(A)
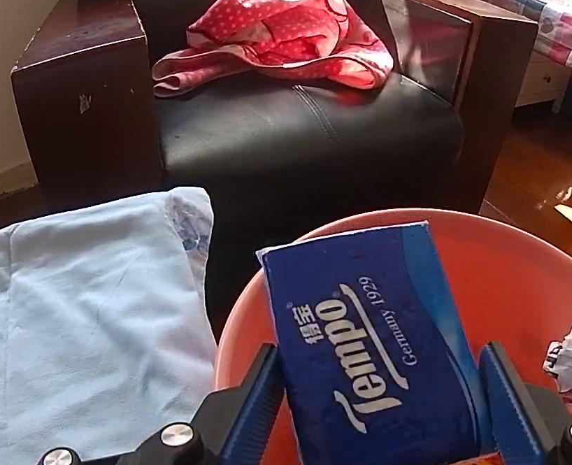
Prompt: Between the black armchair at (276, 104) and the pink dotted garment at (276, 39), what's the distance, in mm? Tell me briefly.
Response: About 191 millimeters, straight-line.

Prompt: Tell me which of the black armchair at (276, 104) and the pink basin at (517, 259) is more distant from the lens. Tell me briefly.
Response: The black armchair, it's more distant.

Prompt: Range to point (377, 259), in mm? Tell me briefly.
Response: About 123 millimeters.

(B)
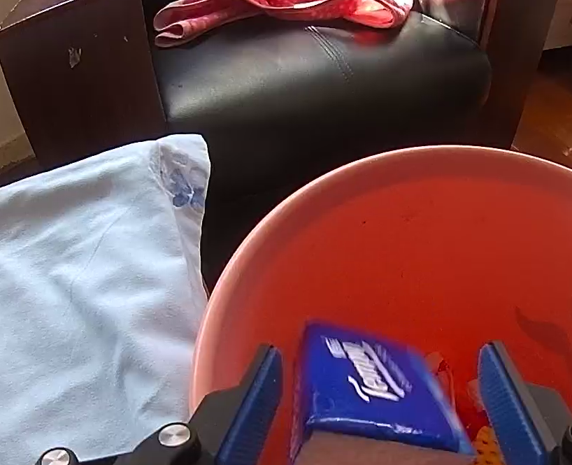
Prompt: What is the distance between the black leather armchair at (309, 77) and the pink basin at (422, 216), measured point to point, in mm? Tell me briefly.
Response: The distance is about 446 millimeters.

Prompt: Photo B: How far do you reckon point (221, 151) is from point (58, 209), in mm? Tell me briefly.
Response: Roughly 359 millimeters in a straight line.

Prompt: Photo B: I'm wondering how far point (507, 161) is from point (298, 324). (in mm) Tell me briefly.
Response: Close to 128 millimeters.

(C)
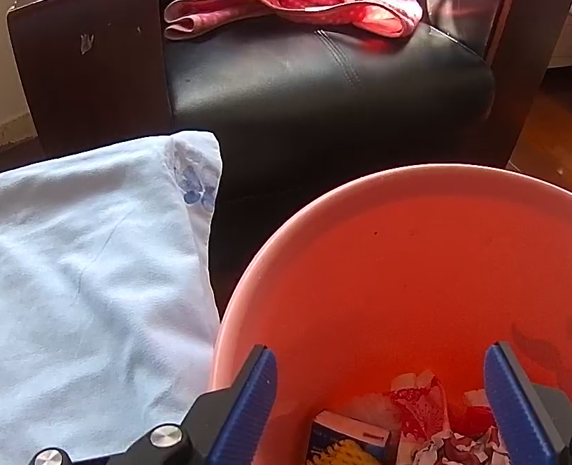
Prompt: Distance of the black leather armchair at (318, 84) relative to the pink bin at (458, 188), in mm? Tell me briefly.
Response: Roughly 445 millimeters.

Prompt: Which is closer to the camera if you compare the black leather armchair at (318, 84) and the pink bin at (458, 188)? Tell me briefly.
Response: The pink bin, by the look of it.

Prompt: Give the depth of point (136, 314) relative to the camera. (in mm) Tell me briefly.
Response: That's 182 millimeters.

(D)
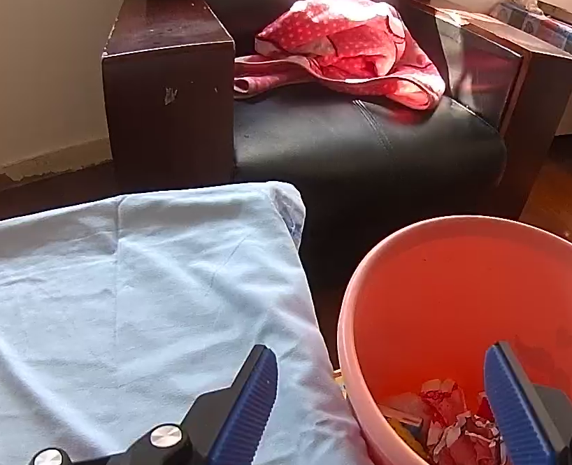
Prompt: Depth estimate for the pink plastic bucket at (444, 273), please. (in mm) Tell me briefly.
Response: Somewhere near 314 millimeters.

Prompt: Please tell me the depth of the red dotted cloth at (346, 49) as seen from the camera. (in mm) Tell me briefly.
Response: I'd say 860 millimeters.

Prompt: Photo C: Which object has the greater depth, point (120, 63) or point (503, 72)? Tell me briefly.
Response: Point (503, 72) is the more distant one.

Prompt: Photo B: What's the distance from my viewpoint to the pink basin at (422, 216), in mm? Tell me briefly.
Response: Around 213 millimeters.

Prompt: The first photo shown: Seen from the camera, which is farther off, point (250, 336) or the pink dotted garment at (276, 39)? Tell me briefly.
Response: I think the pink dotted garment at (276, 39).

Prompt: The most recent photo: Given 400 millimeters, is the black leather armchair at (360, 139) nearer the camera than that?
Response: no

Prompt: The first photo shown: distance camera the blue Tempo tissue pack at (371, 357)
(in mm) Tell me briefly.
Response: Close to 107 millimeters.

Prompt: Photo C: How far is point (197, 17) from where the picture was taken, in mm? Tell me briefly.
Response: Somewhere near 656 millimeters.

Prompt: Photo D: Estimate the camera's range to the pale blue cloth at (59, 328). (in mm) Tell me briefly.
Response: Somewhere near 264 millimeters.

